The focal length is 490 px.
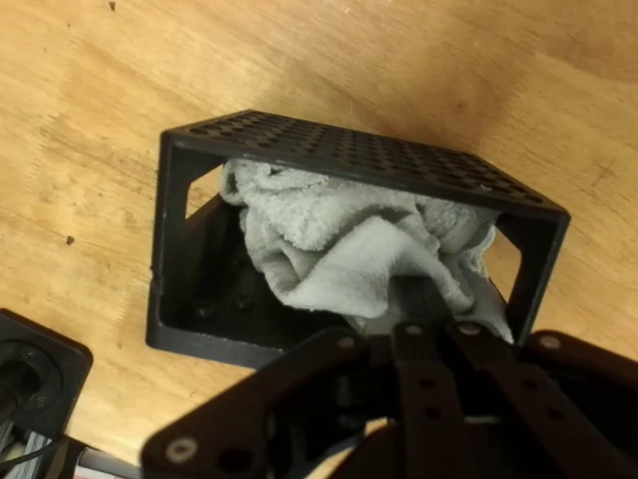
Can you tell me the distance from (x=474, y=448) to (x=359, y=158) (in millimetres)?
118

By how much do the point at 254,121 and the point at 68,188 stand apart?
147mm

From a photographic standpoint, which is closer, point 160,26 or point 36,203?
point 160,26

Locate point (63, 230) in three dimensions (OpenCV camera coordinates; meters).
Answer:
(-0.164, -0.006, 0.315)

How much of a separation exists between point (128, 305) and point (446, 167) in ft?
0.758

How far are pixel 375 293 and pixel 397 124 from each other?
14.7cm

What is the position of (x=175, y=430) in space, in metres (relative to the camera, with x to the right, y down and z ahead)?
(-0.027, 0.035, 0.090)

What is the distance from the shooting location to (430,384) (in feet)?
0.316

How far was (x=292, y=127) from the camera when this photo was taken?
0.786 feet

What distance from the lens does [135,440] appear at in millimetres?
364

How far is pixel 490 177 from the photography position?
0.658 ft

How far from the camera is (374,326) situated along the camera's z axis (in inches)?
6.14

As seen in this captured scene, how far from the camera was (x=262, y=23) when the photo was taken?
10.51 inches

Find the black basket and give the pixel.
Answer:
(363, 154)

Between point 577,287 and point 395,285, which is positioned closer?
point 395,285

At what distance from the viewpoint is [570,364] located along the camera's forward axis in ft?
0.364

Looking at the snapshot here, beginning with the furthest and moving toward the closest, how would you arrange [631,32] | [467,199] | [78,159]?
[78,159] → [631,32] → [467,199]

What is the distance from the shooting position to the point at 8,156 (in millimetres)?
302
